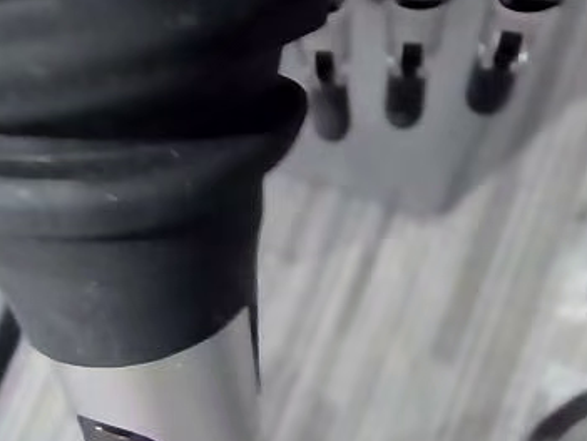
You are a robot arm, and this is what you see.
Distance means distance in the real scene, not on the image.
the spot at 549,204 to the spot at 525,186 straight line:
3.0 cm
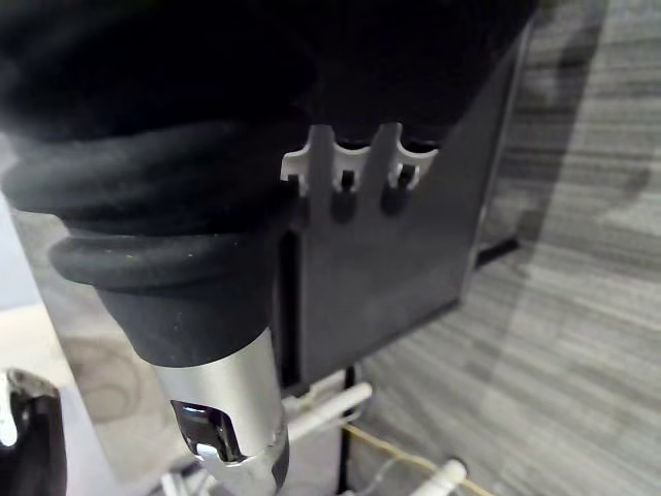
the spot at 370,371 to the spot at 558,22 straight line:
107.4 cm
